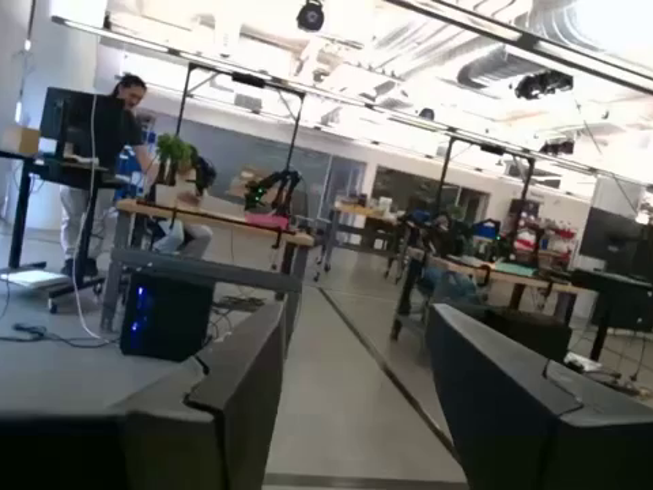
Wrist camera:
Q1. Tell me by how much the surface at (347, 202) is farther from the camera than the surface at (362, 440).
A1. 2.94 metres.

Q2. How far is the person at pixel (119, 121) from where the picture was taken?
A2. 3.17 metres.

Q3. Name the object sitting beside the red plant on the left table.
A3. The plant is green, not red.

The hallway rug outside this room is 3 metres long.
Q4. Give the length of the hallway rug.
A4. 3 metres.

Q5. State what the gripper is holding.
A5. Nothing, it's empty.

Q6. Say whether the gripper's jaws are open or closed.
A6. Open.

